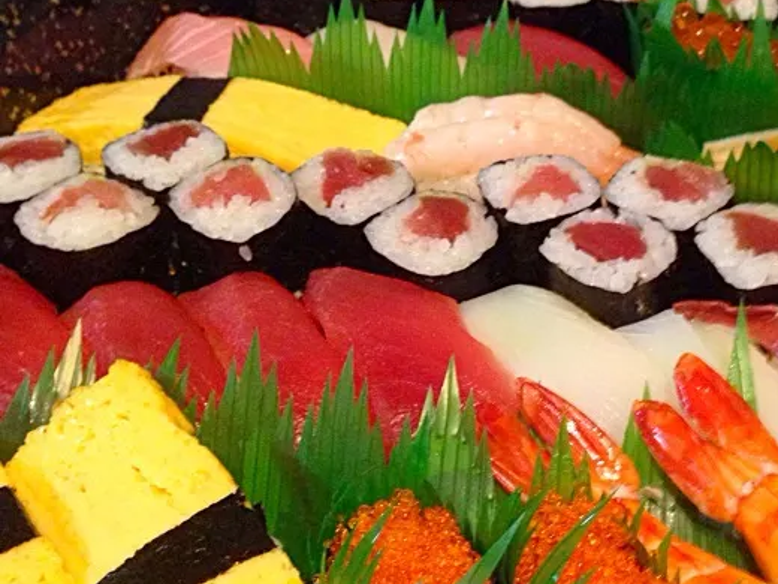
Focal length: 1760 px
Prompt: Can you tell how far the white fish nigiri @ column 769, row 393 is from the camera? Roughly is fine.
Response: 12 inches

